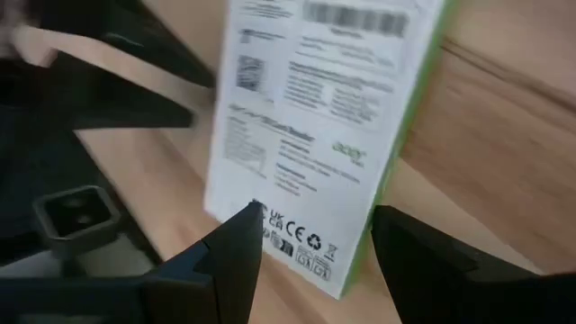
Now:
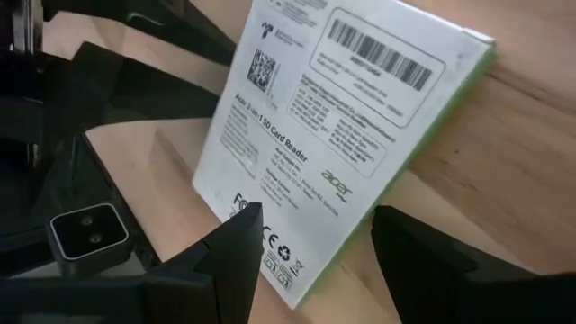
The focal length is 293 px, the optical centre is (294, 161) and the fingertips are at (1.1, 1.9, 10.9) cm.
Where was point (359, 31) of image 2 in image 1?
[330, 5]
